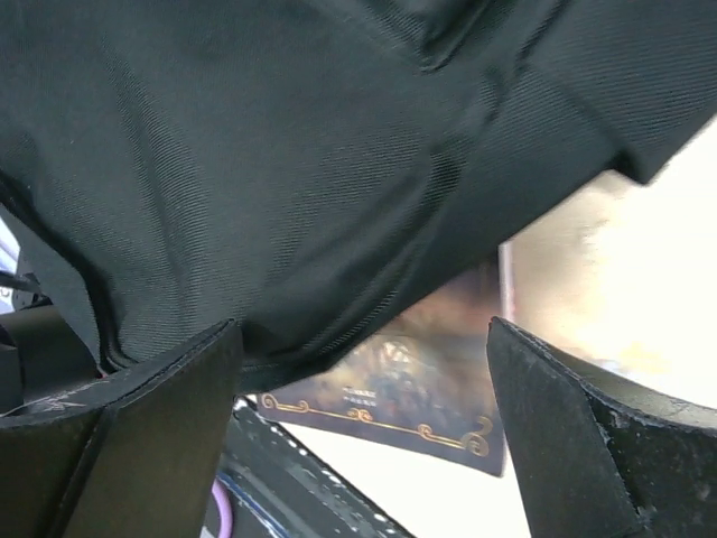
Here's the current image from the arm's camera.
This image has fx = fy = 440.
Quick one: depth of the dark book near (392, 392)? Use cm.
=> 20.9cm
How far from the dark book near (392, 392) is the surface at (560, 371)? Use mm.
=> 123mm
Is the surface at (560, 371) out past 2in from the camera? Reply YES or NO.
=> YES
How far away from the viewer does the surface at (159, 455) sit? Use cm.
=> 9.0cm
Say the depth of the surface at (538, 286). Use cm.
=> 19.4cm
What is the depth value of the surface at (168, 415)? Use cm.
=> 9.4cm
